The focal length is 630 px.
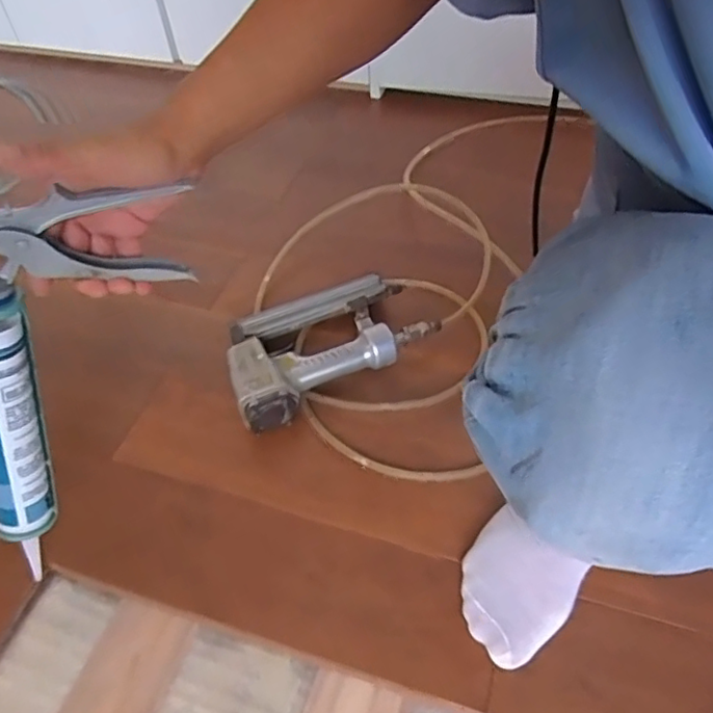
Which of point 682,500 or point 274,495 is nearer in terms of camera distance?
point 682,500

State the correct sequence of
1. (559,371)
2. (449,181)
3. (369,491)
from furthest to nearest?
(449,181)
(369,491)
(559,371)

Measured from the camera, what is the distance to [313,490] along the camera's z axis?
674 mm

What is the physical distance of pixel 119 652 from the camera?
1.903 feet

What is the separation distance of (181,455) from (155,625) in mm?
175

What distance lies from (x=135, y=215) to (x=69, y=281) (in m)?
0.070

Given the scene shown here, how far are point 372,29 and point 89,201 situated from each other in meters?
0.240

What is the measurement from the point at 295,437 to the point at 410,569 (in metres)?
0.198

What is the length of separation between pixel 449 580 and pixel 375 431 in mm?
182

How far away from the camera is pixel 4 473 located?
504 millimetres

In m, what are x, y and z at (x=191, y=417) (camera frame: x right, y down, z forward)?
(-0.186, 0.069, 0.706)

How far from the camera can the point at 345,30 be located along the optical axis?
45.3 centimetres

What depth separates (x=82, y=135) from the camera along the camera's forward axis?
15.81 inches

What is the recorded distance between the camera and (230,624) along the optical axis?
591mm

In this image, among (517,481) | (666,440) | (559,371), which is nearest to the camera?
(666,440)

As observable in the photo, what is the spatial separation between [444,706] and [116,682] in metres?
0.293

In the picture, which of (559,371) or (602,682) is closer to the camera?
(559,371)

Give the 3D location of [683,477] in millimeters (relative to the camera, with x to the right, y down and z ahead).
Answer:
(104, 39, 199)

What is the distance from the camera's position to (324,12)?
43.7cm

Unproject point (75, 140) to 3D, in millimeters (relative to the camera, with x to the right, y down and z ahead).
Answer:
(-179, -137, 399)

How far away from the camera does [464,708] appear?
1.773 ft

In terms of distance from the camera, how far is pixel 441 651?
1.806 feet

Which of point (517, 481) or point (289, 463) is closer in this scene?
point (517, 481)
